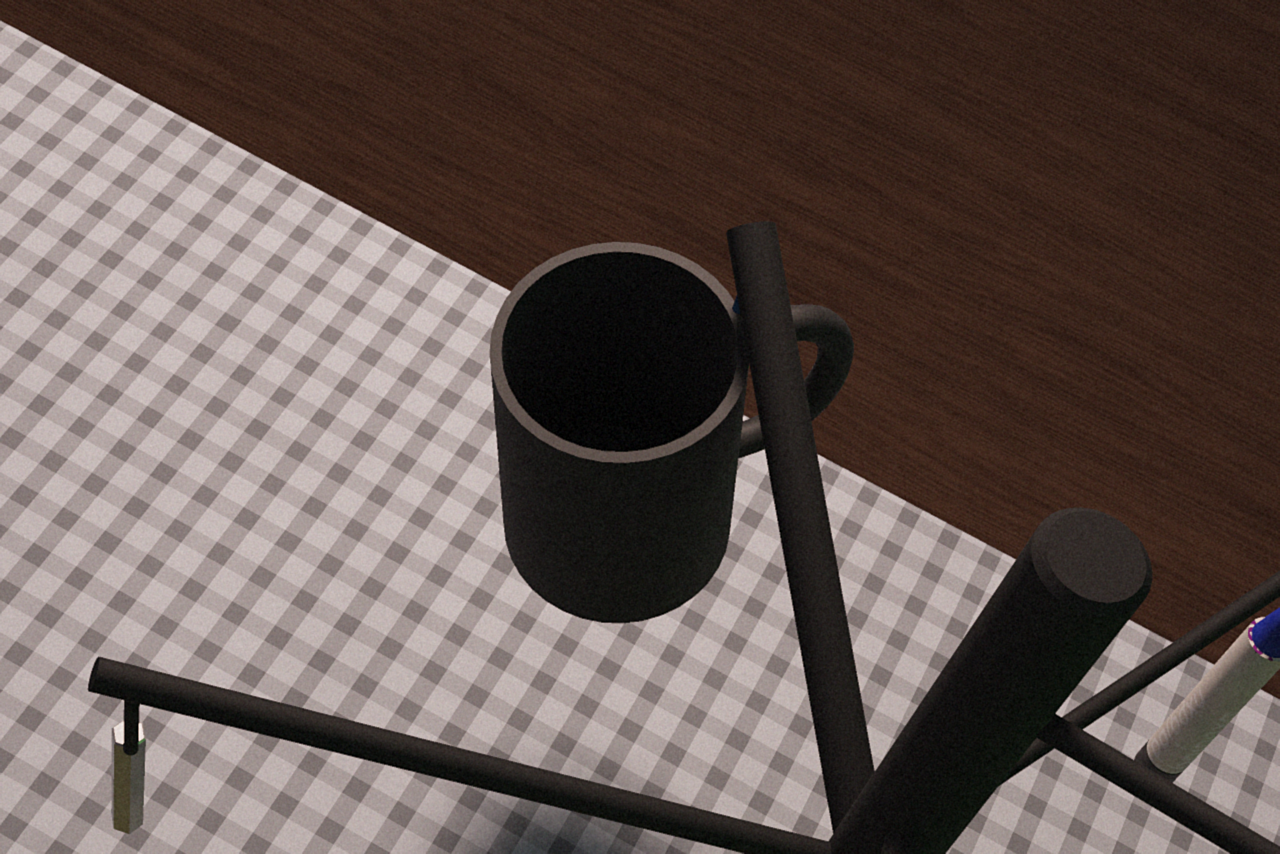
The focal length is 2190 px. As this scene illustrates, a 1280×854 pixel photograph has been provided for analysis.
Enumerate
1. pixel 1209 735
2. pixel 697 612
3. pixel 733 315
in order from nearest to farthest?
pixel 733 315 → pixel 1209 735 → pixel 697 612

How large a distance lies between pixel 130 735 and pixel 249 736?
22.7 cm

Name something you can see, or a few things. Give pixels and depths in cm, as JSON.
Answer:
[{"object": "mug", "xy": [629, 388], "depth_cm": 63.1}]

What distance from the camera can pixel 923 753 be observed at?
1.514ft

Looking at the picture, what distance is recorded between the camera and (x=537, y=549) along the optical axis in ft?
1.97

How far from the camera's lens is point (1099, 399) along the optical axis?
1964 mm

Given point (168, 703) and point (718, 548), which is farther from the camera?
point (718, 548)

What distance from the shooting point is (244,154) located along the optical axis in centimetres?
83.3

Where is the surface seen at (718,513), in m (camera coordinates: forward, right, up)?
(0.594, 0.021, -0.023)

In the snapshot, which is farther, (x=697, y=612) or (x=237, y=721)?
(x=697, y=612)

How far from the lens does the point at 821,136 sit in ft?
6.81

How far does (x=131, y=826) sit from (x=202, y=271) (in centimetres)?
32.0

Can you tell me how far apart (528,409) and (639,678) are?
15.8 cm

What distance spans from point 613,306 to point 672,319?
0.02 m

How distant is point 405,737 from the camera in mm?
481

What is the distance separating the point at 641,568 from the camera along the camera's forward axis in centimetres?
59.2

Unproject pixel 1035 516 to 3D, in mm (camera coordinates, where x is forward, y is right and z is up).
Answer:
(1877, 339, -77)

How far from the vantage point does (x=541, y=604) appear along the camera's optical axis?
29.50 inches
